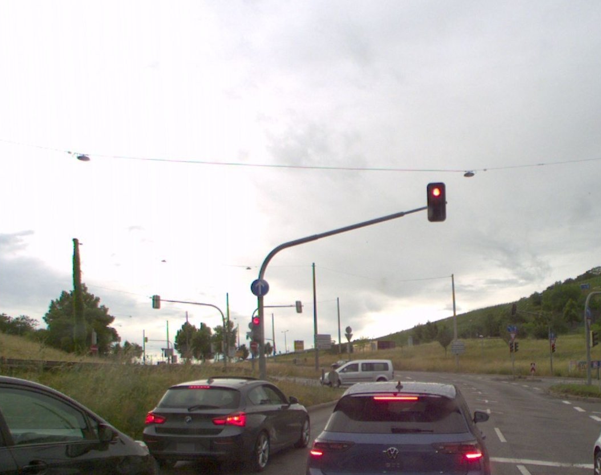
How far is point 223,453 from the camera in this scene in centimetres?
784

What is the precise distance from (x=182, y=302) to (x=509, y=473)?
38.1 metres

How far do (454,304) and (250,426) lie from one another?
6096 centimetres

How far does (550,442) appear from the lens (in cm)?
1085

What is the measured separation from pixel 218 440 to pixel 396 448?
397 centimetres

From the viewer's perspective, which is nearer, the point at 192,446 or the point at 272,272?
the point at 192,446

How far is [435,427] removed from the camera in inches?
178

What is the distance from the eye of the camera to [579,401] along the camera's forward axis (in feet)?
70.7

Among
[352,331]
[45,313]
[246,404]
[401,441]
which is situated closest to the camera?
[401,441]

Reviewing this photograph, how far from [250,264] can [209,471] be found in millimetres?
11084

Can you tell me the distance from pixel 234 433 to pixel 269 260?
1116cm

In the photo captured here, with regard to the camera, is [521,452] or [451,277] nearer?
[521,452]

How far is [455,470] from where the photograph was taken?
433 centimetres

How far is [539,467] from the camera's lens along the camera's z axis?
784cm

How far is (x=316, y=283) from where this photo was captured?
197ft

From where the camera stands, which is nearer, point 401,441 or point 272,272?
point 401,441

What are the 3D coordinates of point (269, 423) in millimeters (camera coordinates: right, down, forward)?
(-504, 2978, 8945)

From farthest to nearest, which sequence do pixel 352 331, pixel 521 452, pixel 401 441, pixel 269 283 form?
1. pixel 352 331
2. pixel 269 283
3. pixel 521 452
4. pixel 401 441

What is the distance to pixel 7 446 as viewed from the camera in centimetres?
378

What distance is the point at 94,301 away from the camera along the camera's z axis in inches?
3071

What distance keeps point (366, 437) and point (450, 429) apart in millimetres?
755

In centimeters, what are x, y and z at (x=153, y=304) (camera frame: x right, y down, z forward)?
(-1049, 507, 4339)

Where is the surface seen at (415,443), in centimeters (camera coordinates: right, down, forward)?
(98, 171, 442)
